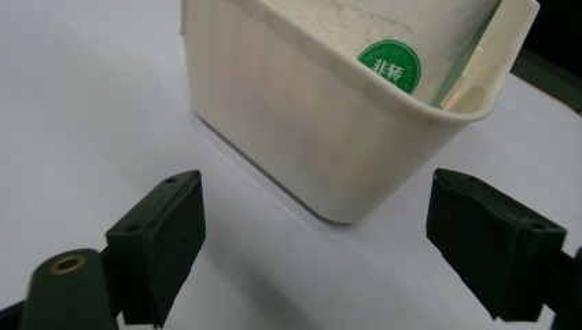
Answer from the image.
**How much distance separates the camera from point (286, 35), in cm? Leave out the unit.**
10.6

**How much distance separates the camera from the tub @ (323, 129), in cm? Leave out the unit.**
11.9

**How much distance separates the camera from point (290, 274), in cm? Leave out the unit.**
14.2

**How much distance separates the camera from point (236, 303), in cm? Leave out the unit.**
12.8

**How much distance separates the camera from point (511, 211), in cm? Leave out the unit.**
7.0

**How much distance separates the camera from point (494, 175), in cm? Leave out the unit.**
23.8

